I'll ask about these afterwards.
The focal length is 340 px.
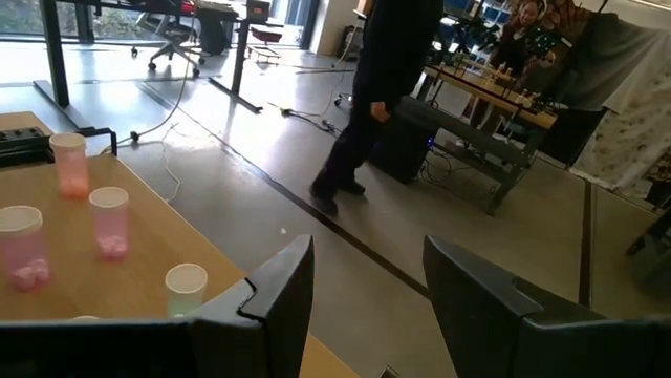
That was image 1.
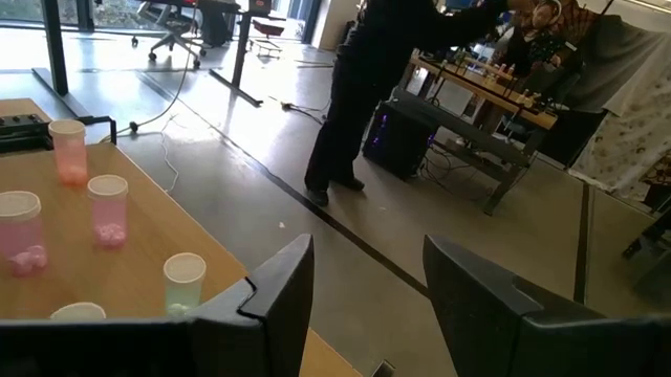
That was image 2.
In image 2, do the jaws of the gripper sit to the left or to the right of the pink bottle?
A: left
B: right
B
